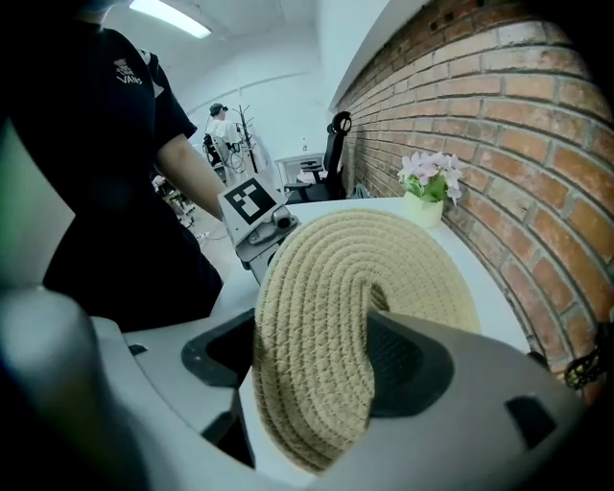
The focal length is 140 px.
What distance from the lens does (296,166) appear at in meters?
2.217

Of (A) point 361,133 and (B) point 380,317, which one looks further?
(A) point 361,133

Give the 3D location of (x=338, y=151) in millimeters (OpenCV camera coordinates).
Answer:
(267, -804, 1180)

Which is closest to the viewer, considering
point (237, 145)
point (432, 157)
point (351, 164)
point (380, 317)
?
point (380, 317)

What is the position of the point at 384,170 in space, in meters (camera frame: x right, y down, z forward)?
(0.461, -0.429, 0.774)

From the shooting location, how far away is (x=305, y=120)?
1954 millimetres

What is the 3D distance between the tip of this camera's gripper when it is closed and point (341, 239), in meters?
0.063

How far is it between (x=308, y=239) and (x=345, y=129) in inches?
53.36

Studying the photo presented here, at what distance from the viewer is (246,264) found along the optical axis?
0.195 m

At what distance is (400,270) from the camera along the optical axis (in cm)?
9.6

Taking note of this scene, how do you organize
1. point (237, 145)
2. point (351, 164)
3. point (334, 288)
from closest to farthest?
1. point (334, 288)
2. point (351, 164)
3. point (237, 145)

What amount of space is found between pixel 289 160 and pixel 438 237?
2.331m

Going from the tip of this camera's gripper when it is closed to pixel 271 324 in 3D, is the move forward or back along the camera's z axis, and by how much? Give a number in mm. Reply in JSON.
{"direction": "back", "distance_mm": 32}

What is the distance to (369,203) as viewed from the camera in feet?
1.649

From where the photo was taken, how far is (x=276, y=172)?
237.8cm

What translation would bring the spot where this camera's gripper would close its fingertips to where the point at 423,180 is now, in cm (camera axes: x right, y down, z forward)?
(30.8, -20.9, 19.8)

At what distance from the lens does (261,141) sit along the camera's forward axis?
2.122 meters

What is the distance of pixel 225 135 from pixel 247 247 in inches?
97.19

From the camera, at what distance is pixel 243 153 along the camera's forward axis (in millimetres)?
2017

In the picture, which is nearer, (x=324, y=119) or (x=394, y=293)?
(x=394, y=293)

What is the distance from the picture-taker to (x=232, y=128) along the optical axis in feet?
5.633

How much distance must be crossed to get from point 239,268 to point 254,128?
268.0cm

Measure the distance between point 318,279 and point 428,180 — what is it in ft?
1.322

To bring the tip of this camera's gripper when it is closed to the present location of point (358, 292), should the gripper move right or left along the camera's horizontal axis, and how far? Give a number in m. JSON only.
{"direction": "right", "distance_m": 0.042}

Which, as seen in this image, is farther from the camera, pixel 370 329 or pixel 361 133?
pixel 361 133

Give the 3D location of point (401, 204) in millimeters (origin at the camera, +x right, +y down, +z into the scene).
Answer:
(338, -130, 466)

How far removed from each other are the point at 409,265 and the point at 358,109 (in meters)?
1.508
